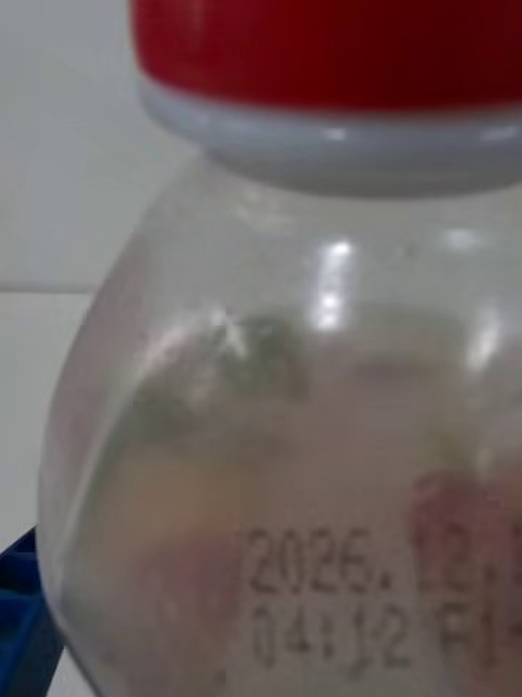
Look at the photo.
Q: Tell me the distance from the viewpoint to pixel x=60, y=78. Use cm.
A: Approximately 28 cm.
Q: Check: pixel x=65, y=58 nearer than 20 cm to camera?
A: No
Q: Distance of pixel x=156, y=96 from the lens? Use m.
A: That's 0.27 m.
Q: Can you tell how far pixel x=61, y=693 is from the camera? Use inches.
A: Pixel x=61, y=693 sits about 7 in away.
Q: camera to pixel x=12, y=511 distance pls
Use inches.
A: It's roughly 9 in from the lens.
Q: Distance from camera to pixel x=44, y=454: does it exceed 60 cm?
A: No
